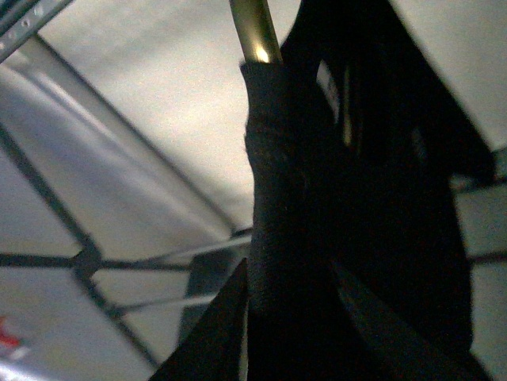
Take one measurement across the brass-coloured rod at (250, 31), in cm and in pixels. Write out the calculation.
Physical span ≈ 1.1 cm
Opposite edges: (238, 35), (272, 26)
Span in pixels = sqrt((272 - 238)^2 + (35 - 26)^2) = 35 px
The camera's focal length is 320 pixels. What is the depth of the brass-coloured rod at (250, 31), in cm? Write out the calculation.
Distance = focal length * physical span / span in pixels = 320 * 1.1 / 35 = 10.1 cm
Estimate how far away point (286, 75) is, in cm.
9.2
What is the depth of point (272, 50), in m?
0.096
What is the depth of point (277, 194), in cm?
8.3
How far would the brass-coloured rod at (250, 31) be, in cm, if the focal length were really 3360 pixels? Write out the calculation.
Distance = focal length * physical span / span in pixels = 3360 * 1.1 / 35 = 105.6 cm
